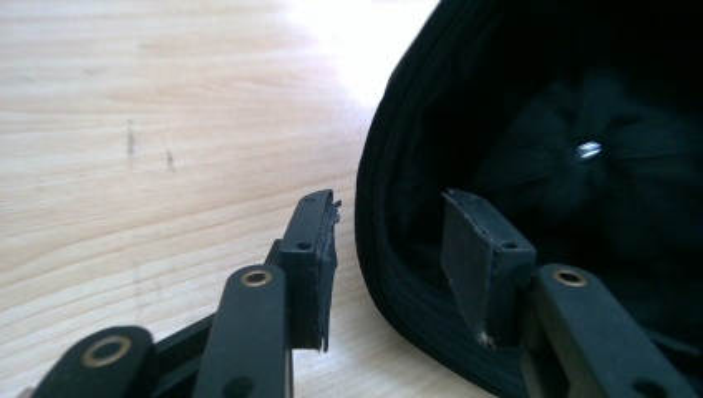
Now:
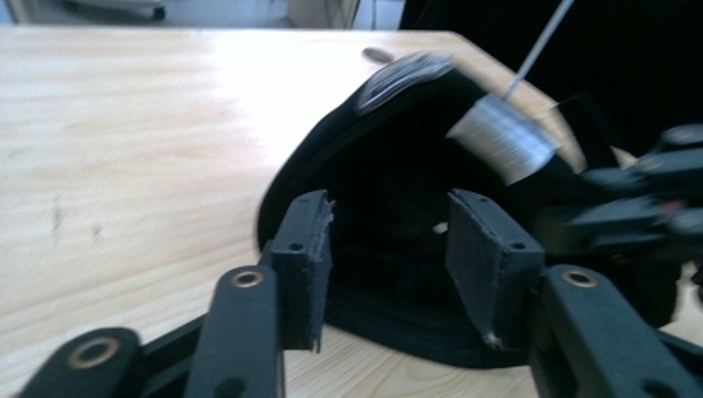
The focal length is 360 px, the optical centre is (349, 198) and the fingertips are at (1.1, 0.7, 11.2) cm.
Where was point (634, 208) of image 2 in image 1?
out of view
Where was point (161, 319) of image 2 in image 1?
[233, 263]
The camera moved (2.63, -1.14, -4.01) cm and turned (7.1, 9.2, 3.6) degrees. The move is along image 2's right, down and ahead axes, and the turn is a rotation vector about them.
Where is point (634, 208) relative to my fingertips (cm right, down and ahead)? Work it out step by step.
Same point in image 1: out of view, so can't triangulate
Estimated depth ~ 13.0 cm
Right of the camera = (x - centre x) * depth / focal length = (634 - 349) * 13.0 / 360 = 10.3 cm
Down from the camera = (y - centre y) * depth / focal length = (208 - 198) * 13.0 / 360 = 0.4 cm
Offset = (right, down, depth) - fingertips = (10.3, 0.4, 13.0) - (1.1, 0.7, 11.2) = (9.2, -0.3, 1.8) cm
Would the fingertips close on that exact spot? no
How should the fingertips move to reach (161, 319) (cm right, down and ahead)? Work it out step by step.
Same point in image 1: (233, 263)
Lens distortion: small, but the parallax is too slight for a reliable depth
Estimated depth ~ 20.3 cm
Right of the camera = (x - centre x) * depth / focal length = (161 - 349) * 20.3 / 360 = -10.6 cm
Down from the camera = (y - centre y) * depth / focal length = (319 - 198) * 20.3 / 360 = 6.8 cm
Offset = (right, down, depth) - fingertips = (-10.6, 6.8, 20.3) - (1.1, 0.7, 11.2) = (-11.7, 6.1, 9.1) cm
Would the fingertips close on that exact spot? no
